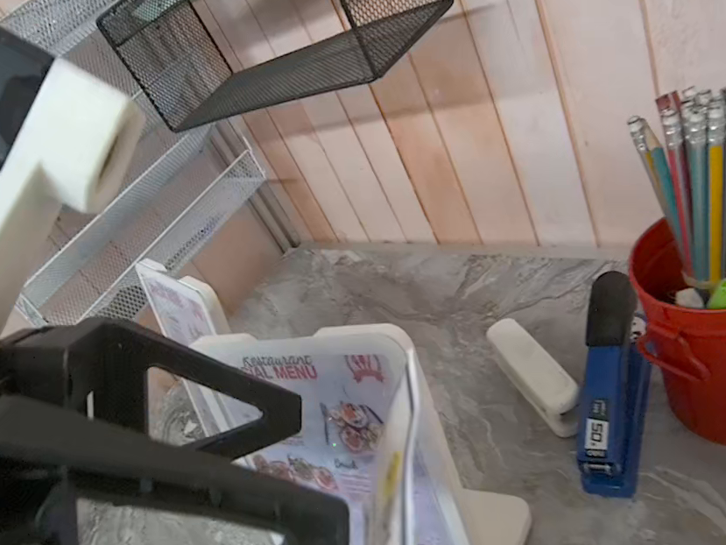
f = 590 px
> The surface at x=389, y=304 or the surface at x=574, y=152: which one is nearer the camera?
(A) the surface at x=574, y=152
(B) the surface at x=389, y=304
(A) the surface at x=574, y=152
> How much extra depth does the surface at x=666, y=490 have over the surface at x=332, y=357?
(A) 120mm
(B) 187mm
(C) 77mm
(C) 77mm
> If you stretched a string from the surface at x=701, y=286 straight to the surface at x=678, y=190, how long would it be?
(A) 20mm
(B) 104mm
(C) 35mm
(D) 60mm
(D) 60mm
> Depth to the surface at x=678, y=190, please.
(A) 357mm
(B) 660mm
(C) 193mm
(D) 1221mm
(A) 357mm
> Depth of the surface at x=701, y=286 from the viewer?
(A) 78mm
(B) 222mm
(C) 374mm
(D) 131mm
(C) 374mm
